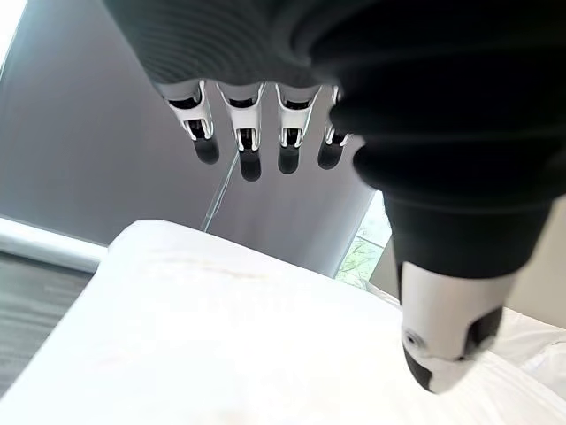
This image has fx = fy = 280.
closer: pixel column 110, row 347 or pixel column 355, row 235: Pixel column 110, row 347.
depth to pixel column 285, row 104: 14cm.
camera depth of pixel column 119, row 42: 113cm.
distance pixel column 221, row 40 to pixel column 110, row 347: 21cm.
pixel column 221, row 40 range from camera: 6cm.
